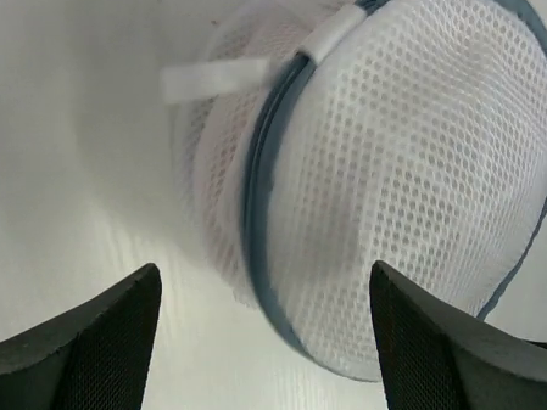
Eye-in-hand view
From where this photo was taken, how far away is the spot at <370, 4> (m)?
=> 0.158
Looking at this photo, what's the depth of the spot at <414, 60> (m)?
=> 0.161
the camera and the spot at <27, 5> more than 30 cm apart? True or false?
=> false
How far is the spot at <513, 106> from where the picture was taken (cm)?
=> 18.0
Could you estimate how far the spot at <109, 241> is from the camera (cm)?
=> 23.0
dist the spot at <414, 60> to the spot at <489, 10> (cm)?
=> 4.0
